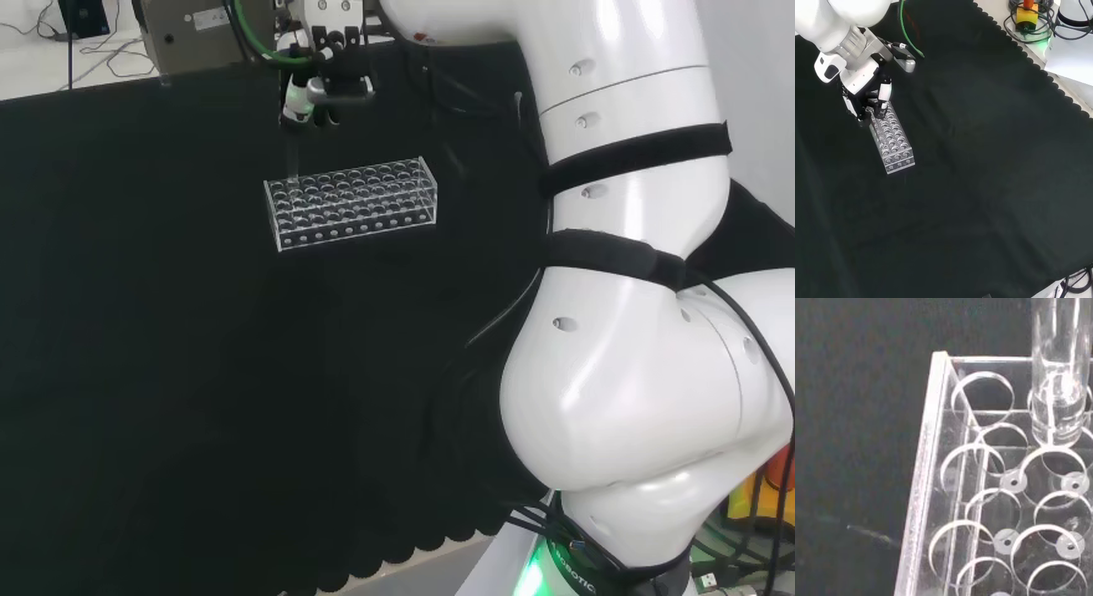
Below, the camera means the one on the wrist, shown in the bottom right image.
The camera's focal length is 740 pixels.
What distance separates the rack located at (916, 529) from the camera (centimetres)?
about 21.6 cm
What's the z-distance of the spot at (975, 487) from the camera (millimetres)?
about 272 mm
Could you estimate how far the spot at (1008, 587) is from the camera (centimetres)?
about 27.0 cm
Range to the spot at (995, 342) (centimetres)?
about 32.1 cm
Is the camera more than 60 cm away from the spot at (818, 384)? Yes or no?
no
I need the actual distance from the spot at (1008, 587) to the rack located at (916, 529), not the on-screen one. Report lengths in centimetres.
about 6.8 cm
